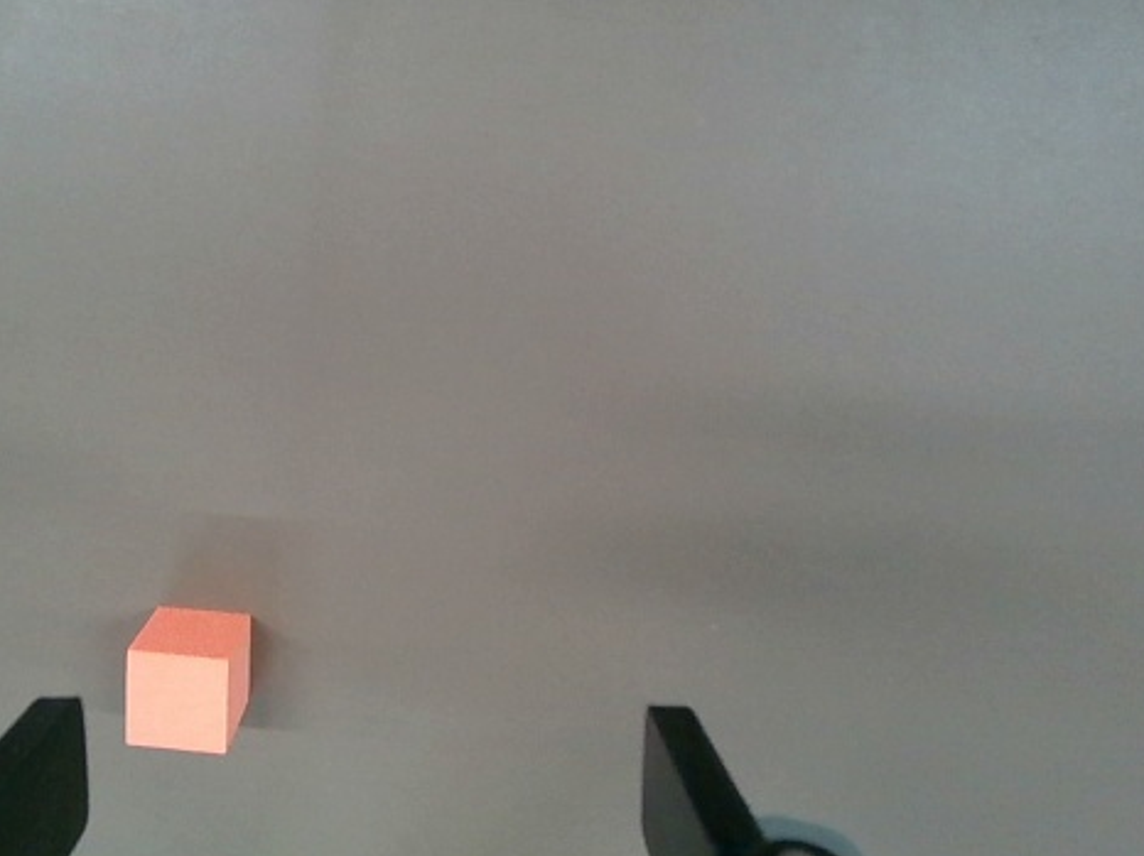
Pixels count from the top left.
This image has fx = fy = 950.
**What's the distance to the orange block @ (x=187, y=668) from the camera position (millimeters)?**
547

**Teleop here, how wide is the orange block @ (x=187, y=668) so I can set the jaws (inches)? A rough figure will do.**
3

